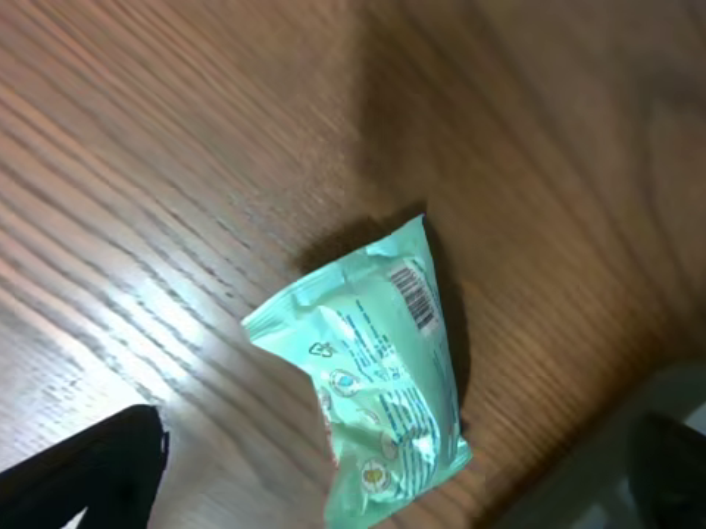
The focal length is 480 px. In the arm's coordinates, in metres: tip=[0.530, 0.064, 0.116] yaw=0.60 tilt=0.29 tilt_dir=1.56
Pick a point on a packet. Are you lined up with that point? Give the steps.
Packet: pixel (350, 324)
Spot straight below the gripper: (352, 305)
Gap right in the picture ≈ -0.001 m
Gap up in the picture ≈ -0.007 m
Picture right, in the arm's axes = (cos(yaw), sin(yaw)) = (cos(0.60), sin(0.60)) = (0.825, 0.565)
Picture up, in the arm's axes = (-sin(yaw), cos(yaw)) = (-0.565, 0.825)
Move = gap right × picture right + gap up × picture up = -0.001 × (0.825, 0.565) + (-0.007) × (-0.565, 0.825) = (0.003, -0.006) m
New position = tip + move = (0.530, 0.064) + (0.003, -0.006) = (0.533, 0.058) m
Length of the move = √(0.003² + (-0.006)²) = 0.007 m
Lined up (within 0.02 m)? 0.007 < 0.02, so yes
